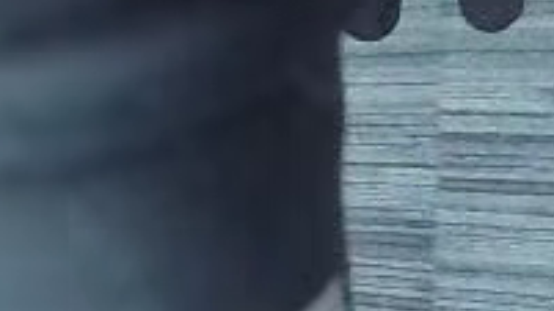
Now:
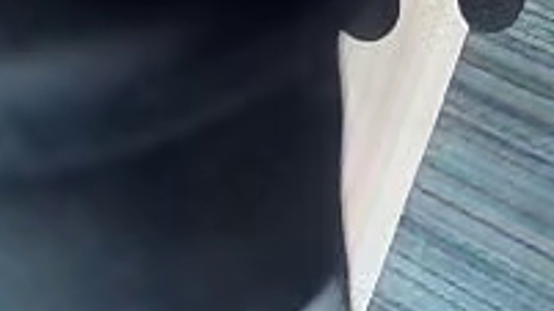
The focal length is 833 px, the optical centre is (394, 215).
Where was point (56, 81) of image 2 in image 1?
on the gripper
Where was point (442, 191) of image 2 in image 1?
out of view
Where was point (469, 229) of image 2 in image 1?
out of view
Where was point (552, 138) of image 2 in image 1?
out of view
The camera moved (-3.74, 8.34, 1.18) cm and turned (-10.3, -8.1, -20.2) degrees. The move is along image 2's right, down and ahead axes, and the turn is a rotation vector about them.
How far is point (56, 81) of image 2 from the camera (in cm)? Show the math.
Same point in image 1: it moves with the camera, so can't triangulate
Depth by eye ~ 4.2 cm
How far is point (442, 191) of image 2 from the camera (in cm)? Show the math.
Same point in image 1: out of view, so can't triangulate
Depth by eye ~ 71.5 cm
